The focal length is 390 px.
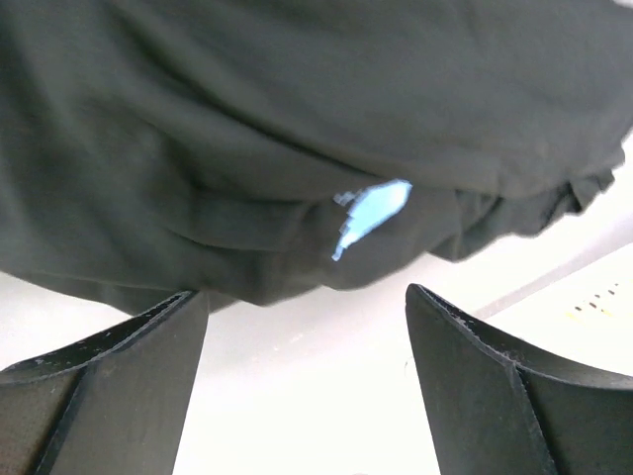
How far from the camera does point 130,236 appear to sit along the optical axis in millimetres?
119

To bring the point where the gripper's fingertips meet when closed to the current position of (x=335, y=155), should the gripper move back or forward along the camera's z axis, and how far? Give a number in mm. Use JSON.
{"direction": "back", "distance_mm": 20}

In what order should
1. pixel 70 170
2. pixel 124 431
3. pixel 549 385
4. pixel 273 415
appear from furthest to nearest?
pixel 273 415 > pixel 70 170 > pixel 124 431 > pixel 549 385

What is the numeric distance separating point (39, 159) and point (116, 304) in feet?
0.21

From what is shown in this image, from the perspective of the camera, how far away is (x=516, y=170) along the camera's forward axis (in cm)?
16.2

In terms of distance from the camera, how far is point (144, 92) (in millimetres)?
96

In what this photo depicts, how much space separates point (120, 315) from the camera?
177mm

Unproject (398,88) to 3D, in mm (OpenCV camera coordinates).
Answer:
(26, -49, 123)

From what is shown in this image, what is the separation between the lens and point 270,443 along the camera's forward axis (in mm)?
269

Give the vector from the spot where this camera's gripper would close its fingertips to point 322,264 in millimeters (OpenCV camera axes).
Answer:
(7, -9, 28)

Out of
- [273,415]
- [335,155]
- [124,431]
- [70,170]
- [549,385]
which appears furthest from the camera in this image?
[273,415]

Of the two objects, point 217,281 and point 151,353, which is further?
point 217,281

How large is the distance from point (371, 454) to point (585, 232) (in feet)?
0.85

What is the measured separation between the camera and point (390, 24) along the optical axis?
114 millimetres

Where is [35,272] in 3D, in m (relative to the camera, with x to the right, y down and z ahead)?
(-0.088, 0.010, 0.119)

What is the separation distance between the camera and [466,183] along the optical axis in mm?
164

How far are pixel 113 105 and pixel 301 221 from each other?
0.256 feet

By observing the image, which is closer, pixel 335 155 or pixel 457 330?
pixel 457 330

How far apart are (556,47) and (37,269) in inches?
7.20

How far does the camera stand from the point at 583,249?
0.32 metres

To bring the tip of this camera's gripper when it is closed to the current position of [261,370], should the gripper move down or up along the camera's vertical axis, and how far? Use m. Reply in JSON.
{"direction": "down", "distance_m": 0.057}

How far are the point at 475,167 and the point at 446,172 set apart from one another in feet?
0.04

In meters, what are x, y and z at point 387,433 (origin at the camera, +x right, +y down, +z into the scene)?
(0.061, 0.166, 0.330)

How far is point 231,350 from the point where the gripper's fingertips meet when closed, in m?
0.09

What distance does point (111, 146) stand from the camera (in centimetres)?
10.2

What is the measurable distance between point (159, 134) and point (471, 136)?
10.6 centimetres
